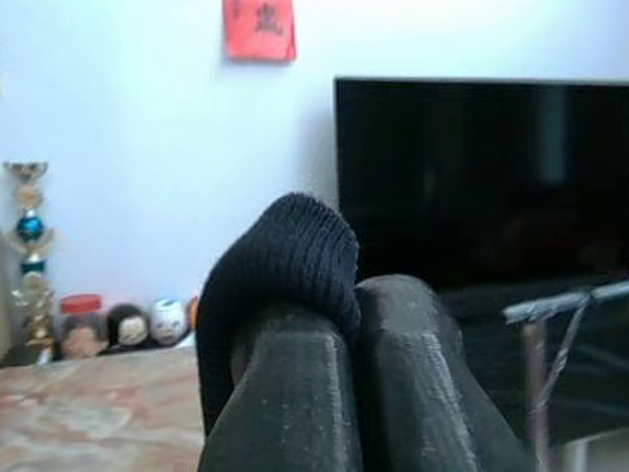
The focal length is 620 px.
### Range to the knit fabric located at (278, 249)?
0.08 m.

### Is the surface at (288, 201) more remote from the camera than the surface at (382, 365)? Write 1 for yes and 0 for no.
1

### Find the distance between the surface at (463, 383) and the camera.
0.07 m.

